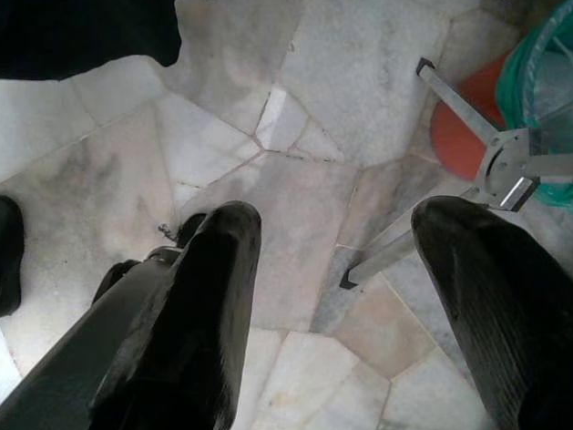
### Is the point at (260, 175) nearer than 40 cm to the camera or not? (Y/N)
N.

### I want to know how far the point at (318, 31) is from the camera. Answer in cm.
62.9 cm.

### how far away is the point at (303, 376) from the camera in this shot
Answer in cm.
69.4 cm.

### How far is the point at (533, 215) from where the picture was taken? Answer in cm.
73.4 cm.

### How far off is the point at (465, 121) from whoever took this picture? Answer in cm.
45.5 cm.

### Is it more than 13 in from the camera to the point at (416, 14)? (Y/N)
Y.

